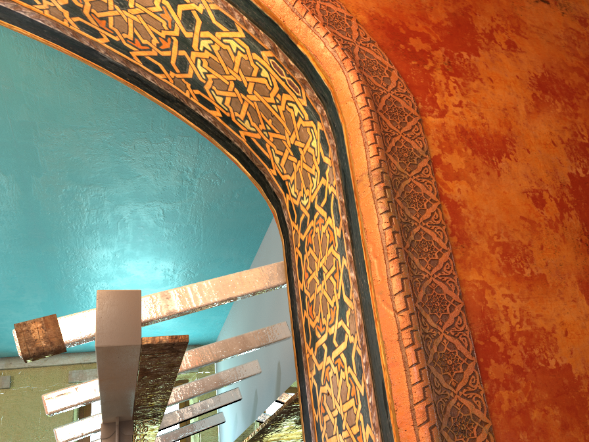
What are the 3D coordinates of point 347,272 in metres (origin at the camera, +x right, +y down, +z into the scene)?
(0.22, 0.21, 2.31)

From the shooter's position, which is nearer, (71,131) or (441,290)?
(441,290)

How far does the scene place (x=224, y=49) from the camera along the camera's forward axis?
9.74 feet

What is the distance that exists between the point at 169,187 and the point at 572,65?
3.60 m

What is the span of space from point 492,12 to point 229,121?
1574 millimetres

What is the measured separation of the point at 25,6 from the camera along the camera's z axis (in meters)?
3.41

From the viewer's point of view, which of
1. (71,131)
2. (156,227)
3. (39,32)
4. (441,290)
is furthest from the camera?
(156,227)

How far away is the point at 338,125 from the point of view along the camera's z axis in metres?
2.48

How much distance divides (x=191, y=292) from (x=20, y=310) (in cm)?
514

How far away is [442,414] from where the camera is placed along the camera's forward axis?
182 centimetres

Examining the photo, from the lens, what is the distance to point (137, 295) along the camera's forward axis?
8.86 feet

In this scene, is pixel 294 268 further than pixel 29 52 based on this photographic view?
No

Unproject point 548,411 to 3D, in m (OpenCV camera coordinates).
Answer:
(0.96, 0.72, 1.94)

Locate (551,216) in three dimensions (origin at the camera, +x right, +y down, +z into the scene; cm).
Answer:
(118, -3, 244)

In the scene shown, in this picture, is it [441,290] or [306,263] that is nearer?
[441,290]

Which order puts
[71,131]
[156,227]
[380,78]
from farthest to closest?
1. [156,227]
2. [71,131]
3. [380,78]

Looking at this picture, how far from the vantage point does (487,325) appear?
206 cm

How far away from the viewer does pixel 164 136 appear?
15.6 feet

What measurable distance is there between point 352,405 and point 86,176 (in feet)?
12.1

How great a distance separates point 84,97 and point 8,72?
0.43 metres

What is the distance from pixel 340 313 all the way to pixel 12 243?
4.63 meters

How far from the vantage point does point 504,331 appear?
2064 millimetres

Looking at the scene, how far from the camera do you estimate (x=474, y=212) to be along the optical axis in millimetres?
2320
